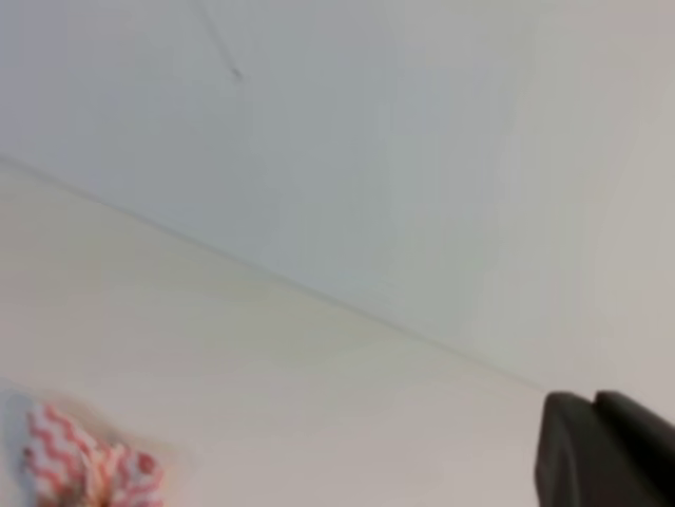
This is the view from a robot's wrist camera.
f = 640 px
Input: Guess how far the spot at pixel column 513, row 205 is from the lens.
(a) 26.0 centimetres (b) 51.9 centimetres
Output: (b) 51.9 centimetres
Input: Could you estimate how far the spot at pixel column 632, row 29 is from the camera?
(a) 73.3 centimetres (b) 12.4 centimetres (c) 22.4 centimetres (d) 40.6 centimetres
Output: (d) 40.6 centimetres
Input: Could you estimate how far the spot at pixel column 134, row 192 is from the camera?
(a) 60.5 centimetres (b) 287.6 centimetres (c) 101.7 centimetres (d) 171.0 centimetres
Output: (a) 60.5 centimetres
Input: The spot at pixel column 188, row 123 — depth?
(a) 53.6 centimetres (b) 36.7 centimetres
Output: (a) 53.6 centimetres
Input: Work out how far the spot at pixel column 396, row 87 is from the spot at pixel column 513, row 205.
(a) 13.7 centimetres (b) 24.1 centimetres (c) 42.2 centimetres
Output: (a) 13.7 centimetres
